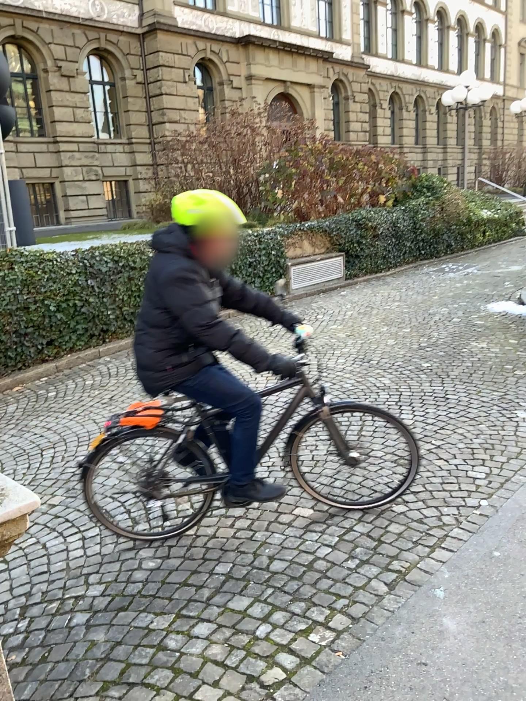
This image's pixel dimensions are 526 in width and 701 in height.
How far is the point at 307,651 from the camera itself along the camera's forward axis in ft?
7.20

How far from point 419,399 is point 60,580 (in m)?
3.16

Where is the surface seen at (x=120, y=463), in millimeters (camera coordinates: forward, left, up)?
(3994, 970, -824)

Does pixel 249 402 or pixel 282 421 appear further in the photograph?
pixel 282 421

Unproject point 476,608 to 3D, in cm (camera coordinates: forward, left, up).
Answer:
(238, -88, -109)

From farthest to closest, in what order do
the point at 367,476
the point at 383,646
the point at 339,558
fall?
the point at 367,476
the point at 339,558
the point at 383,646

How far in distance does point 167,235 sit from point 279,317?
0.79m

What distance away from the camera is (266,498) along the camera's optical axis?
294 centimetres

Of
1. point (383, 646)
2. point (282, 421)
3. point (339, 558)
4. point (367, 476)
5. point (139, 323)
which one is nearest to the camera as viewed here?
point (383, 646)

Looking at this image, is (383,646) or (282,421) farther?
(282,421)

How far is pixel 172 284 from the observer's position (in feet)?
8.16

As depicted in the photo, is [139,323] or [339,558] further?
[339,558]

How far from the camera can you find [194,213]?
8.05ft

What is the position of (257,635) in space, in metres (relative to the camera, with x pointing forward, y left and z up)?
(2.31, 0.02, -1.16)

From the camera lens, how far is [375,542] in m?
2.91

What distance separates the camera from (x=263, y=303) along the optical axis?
3.07 metres

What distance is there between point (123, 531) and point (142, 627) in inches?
33.7

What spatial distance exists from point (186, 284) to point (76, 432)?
2.88m

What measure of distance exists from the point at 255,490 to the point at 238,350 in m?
0.81

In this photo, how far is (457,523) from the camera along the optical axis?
3037mm

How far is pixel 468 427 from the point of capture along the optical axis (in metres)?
4.30

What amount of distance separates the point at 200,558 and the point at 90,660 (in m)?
0.74

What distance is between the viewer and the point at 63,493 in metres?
3.98
